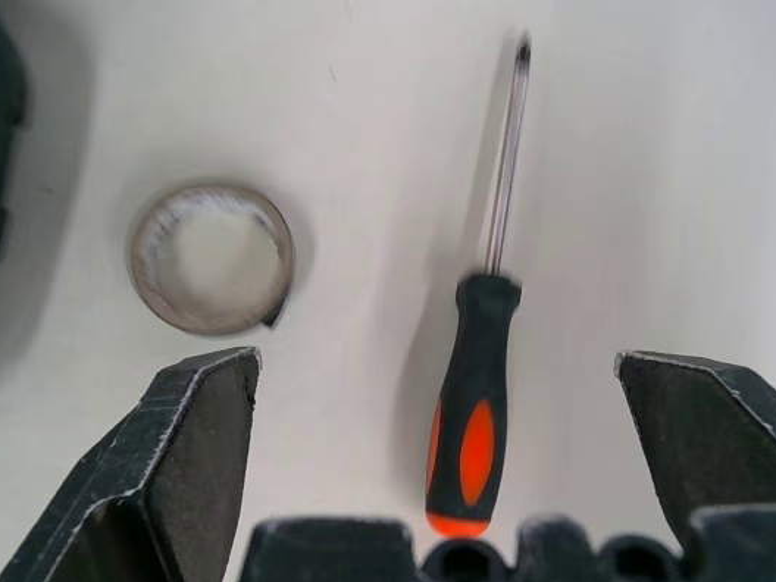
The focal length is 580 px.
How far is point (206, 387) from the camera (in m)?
0.08
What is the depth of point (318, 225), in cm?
21.5
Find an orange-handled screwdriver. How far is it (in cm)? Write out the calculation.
Position in the image: (469, 429)
Edge pixels: (460, 283), (520, 290)
Size in the image = sqrt((520 - 460)^2 + (290 - 283)^2) = 60 px
Physical size: about 2.2 cm
Depth = focal length * physical size / size in the image = 580 * 2.2 / 60 = 21.3 cm
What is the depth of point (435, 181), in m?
0.22
